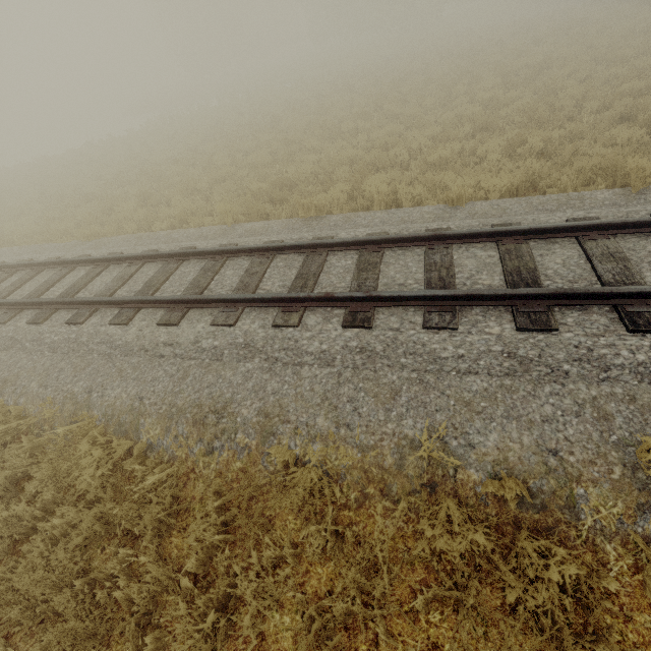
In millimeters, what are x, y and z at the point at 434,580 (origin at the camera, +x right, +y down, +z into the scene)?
(995, 2318, 2961)

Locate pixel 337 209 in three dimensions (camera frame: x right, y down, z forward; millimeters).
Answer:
(297, -2960, 8273)

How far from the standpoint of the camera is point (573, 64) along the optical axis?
1309 cm

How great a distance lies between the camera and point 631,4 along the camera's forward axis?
19.2m

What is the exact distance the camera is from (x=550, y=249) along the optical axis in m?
4.84

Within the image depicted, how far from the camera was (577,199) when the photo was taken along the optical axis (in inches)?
233

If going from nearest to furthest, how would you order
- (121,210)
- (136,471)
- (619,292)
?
1. (619,292)
2. (136,471)
3. (121,210)

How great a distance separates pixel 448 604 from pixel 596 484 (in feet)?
5.48

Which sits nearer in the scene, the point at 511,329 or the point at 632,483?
the point at 632,483

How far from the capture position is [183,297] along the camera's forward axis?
556 centimetres

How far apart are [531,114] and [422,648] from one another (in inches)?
483

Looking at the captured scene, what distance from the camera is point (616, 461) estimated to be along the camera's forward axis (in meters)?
2.90

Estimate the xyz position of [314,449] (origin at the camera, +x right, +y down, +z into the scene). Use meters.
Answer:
(-0.12, 1.39, 3.66)

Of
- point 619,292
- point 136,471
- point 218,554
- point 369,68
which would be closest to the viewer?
point 218,554

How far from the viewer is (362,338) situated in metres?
4.34

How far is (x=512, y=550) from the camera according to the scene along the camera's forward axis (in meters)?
2.96

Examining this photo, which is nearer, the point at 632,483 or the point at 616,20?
the point at 632,483

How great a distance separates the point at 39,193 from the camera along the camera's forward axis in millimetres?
15906

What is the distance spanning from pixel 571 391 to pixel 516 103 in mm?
11254

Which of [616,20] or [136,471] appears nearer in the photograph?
[136,471]

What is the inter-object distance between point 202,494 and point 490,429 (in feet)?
10.9
